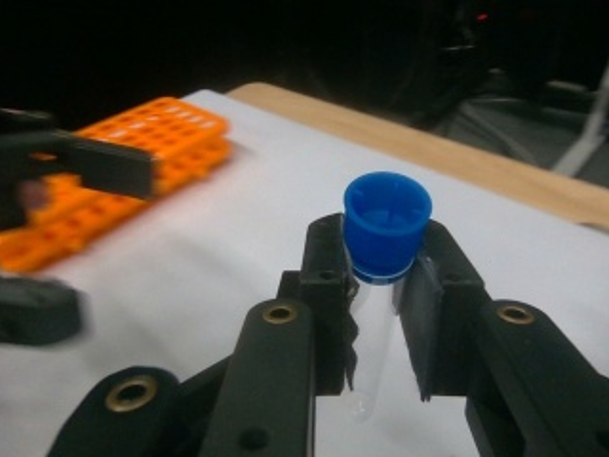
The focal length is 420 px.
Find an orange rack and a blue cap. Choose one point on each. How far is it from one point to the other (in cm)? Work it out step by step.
Orange rack: at (166, 128), depth ≈ 43.5 cm
Blue cap: at (387, 202), depth ≈ 8.0 cm
Gap across the image ≈ 21.0 cm
Depth gap = 43.5 − 8.0 = 35.5 cm
Total distance = √(gap across the image² + depth gap²) = √(21.0² + 35.5²) = 41.2 cm
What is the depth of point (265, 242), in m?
0.362
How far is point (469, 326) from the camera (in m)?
0.075
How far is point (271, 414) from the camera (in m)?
0.048
